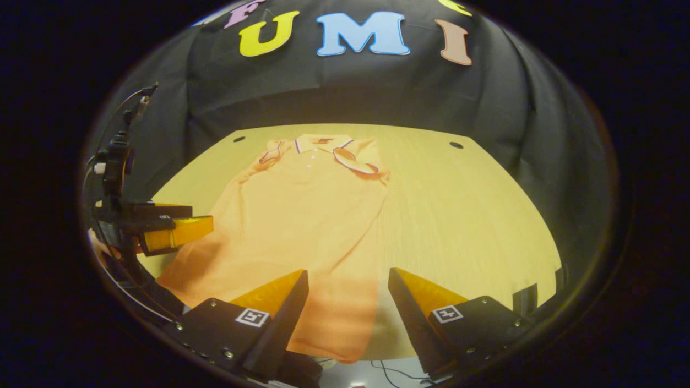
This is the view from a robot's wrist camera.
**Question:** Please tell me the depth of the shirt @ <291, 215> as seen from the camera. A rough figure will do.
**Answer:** around 27 cm

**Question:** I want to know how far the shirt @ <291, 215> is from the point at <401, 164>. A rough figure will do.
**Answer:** around 27 cm

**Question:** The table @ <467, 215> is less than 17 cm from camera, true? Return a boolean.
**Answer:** false

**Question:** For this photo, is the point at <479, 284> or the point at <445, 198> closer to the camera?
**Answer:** the point at <479, 284>

